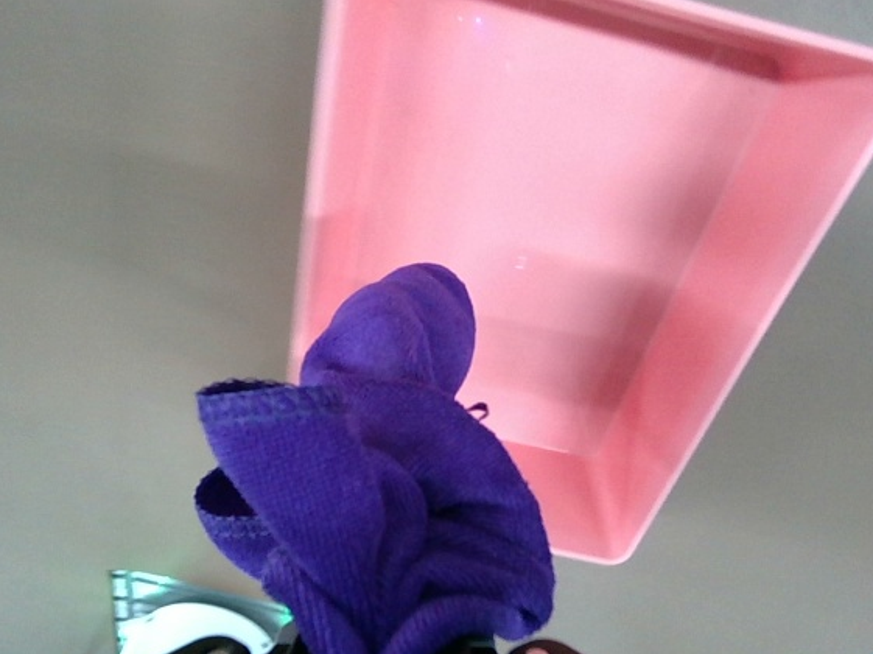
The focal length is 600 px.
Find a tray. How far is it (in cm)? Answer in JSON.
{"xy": [562, 184], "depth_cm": 36.9}
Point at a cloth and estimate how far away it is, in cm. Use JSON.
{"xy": [389, 497], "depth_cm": 11.4}
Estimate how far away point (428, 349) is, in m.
0.163
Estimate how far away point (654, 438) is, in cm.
39.3
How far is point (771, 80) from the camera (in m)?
0.331
